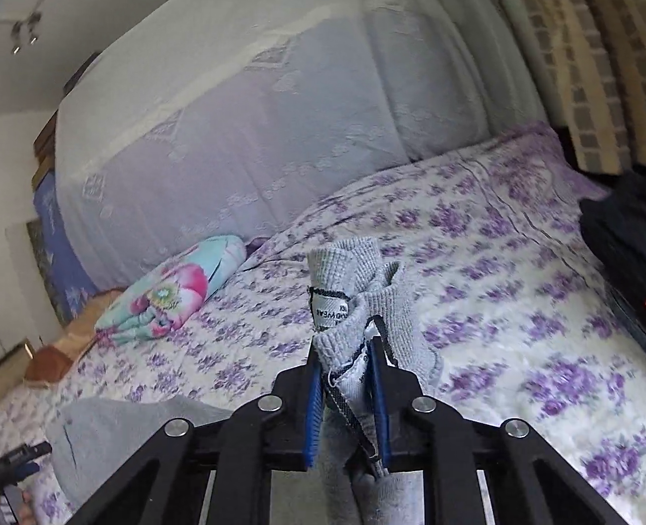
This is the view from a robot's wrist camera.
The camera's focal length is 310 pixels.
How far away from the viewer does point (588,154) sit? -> 37.9 centimetres
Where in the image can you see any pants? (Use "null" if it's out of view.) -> (371,317)
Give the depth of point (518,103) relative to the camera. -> 65.1 centimetres
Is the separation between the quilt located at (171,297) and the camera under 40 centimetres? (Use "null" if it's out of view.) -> Nope
